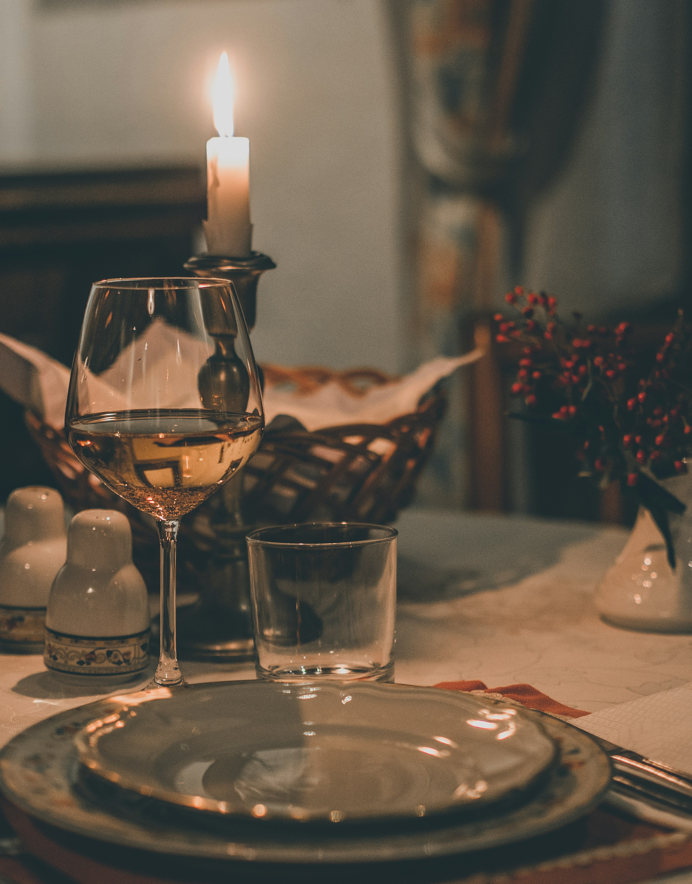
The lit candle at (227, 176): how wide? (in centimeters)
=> 2.3
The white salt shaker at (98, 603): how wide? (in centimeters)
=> 5.3
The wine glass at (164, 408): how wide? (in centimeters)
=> 9.8
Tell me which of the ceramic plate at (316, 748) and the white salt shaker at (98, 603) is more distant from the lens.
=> white salt shaker
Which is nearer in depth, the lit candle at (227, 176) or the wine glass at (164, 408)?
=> wine glass
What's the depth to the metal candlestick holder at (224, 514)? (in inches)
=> 34.7
